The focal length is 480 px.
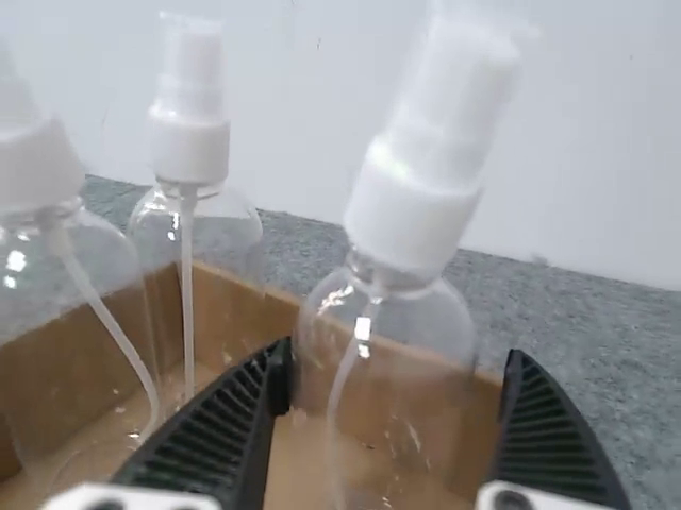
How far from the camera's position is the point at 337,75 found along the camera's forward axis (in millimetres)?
336

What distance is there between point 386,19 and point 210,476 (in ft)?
0.989

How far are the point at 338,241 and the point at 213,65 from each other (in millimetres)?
237

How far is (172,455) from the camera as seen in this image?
0.282 feet

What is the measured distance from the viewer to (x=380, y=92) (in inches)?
13.11

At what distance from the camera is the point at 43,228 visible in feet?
0.381

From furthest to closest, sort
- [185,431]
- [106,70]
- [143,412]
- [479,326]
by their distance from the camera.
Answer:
1. [106,70]
2. [479,326]
3. [143,412]
4. [185,431]

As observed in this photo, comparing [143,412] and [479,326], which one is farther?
[479,326]

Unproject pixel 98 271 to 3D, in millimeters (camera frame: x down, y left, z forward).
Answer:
(4, 70, 133)

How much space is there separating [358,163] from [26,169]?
26.8cm

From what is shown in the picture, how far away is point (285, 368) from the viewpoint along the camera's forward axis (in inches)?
4.55

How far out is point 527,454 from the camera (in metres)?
0.085

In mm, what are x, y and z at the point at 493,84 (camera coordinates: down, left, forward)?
(-27, -22, 74)

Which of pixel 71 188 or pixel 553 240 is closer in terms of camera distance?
pixel 71 188

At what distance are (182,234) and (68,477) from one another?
9.9cm

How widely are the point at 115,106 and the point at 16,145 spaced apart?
0.336m

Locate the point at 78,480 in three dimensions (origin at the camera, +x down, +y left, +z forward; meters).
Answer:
(0.078, 0.095, 0.166)

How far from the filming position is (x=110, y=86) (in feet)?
1.293

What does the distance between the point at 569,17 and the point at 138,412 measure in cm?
31.0

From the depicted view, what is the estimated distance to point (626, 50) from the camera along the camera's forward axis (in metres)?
0.284

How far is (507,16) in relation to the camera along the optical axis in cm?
29.3

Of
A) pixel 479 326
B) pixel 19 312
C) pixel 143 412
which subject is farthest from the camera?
pixel 479 326

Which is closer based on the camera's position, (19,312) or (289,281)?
(19,312)
